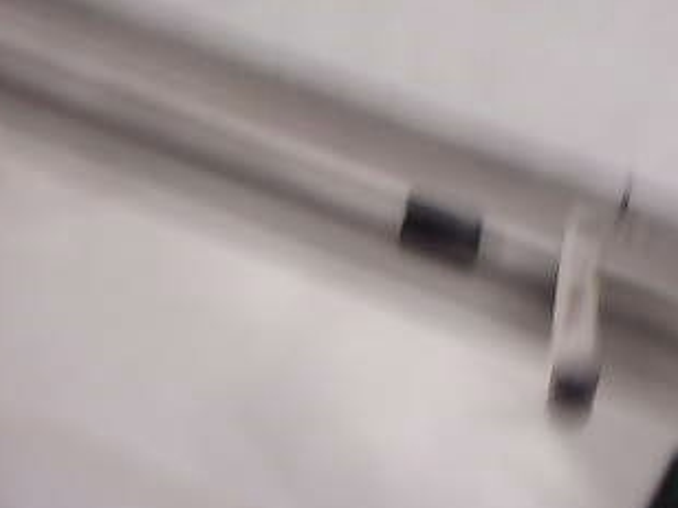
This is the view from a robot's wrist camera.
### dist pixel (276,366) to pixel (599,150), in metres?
0.590 m.

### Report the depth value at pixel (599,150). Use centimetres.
39.8 cm.

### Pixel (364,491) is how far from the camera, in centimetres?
97.2 cm.

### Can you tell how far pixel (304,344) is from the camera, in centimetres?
92.1 cm.

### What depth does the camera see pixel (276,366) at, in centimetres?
94.6 cm.

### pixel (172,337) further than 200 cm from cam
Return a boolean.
False

